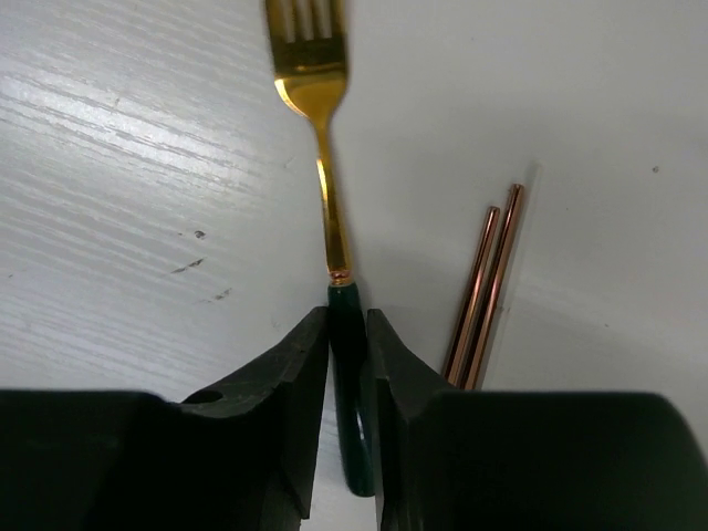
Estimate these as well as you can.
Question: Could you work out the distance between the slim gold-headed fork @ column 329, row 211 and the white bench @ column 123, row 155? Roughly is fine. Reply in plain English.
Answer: A string stretched from the slim gold-headed fork @ column 329, row 211 to the white bench @ column 123, row 155 would measure 7 centimetres.

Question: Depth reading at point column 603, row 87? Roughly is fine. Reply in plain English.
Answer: Along the camera's viewing axis, point column 603, row 87 is 14 centimetres out.

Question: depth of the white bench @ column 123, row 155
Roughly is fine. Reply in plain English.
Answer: Along the camera's viewing axis, the white bench @ column 123, row 155 is 14 centimetres out.

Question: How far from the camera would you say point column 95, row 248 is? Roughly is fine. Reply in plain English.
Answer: In camera coordinates, point column 95, row 248 has a depth of 14 centimetres.

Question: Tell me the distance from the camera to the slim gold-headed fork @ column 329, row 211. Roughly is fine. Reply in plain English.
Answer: The image puts the slim gold-headed fork @ column 329, row 211 at a depth of 14 centimetres.

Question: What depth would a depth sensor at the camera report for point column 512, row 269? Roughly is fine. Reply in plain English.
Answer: Relative to the camera, point column 512, row 269 sits at a depth of 15 centimetres.

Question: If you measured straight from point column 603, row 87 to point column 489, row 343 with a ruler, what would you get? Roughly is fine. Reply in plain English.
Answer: Point column 489, row 343 lies at a distance from point column 603, row 87 of about 9 centimetres.

